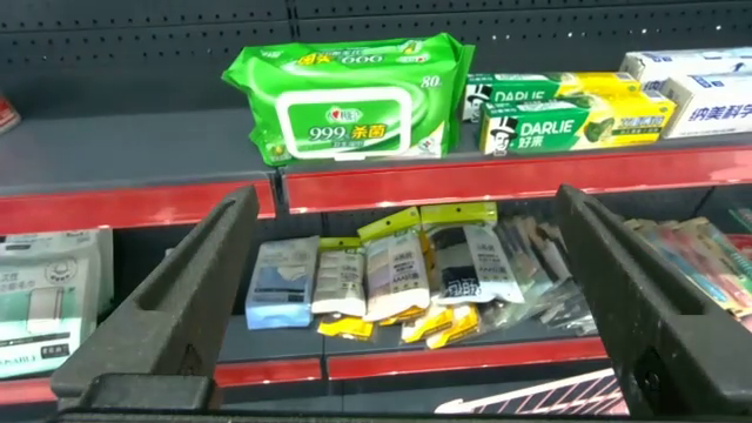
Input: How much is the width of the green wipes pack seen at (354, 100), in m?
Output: I'd put it at 0.106 m.
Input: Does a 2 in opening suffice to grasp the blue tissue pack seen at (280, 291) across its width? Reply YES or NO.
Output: NO
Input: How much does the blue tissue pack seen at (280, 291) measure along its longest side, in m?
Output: It comes to about 0.177 m.
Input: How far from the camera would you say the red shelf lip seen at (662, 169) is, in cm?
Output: Close to 42.0 cm.
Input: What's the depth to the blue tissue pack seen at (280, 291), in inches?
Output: Maybe 28.6 in.
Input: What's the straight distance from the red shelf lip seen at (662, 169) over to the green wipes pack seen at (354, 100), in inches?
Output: Close to 13.6 in.
